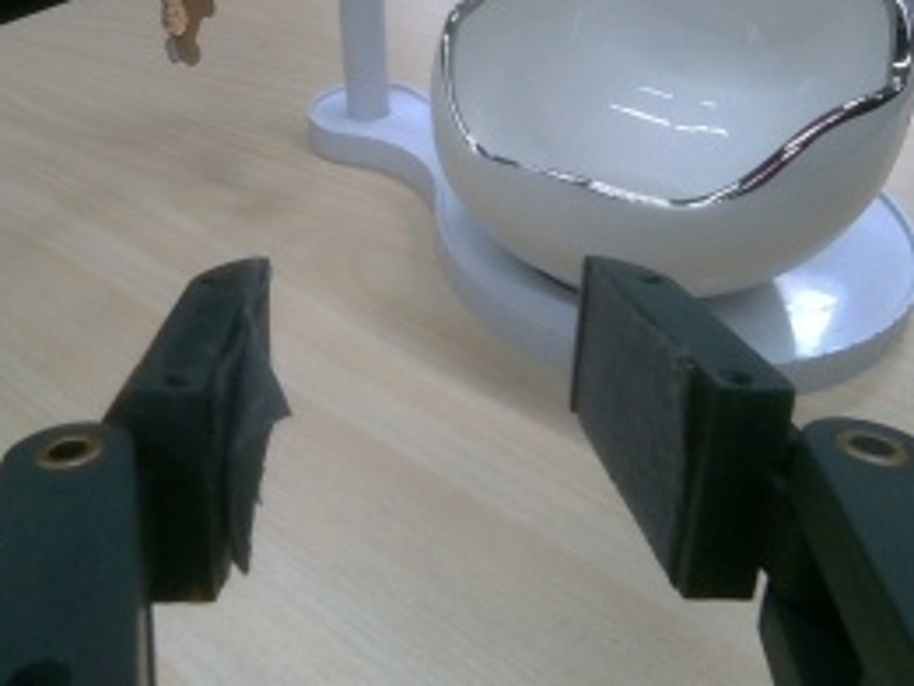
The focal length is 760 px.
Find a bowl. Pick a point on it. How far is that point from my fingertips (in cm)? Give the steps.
Where the fingertips would meet: pixel (416, 309), depth: about 11.2 cm
Bowl: pixel (674, 89), depth: about 27.4 cm
Ahead = object depth - fingertip depth = 27.4 - 11.2 = 16.2 cm
Right of the fingertips: about 10.6 cm
Down from the fingertips: about -7.0 cm
Distance = sqrt(ahead^2 + right^2 + down^2) = sqrt(16.2^2 + 10.6^2 + (-7.0)^2) = 20.6 cm
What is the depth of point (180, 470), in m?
0.072
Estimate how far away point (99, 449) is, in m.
0.067
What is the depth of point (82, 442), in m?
0.068
